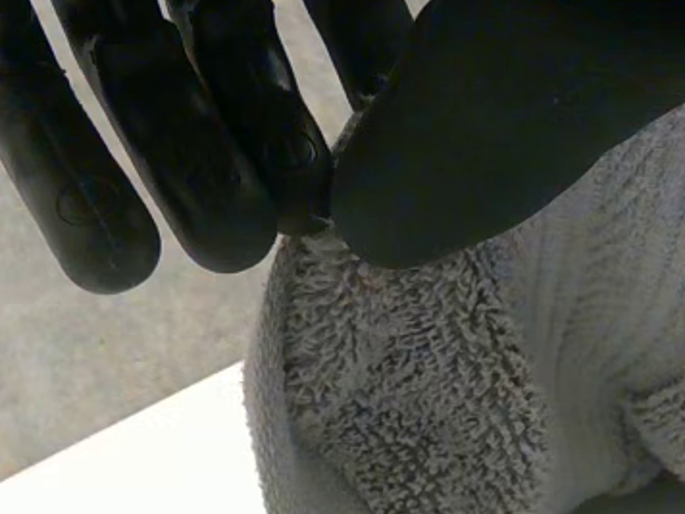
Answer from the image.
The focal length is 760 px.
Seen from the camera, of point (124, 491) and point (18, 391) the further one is point (18, 391).
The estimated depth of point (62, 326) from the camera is 609 millimetres.
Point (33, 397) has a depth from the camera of 608 millimetres.
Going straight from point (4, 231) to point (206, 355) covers 192 millimetres.
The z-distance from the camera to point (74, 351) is 613 millimetres.
